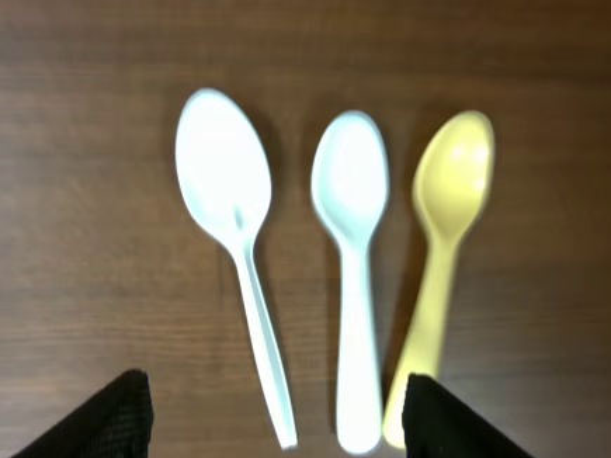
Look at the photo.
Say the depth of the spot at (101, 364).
Around 0.201 meters.
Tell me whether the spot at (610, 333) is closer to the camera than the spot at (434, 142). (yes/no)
No.
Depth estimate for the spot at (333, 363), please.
Maybe 0.220 meters.
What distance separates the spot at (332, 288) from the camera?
0.215 meters.
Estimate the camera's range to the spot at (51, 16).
It's about 0.176 meters away.
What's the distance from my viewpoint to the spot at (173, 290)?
It's roughly 0.202 meters from the lens.
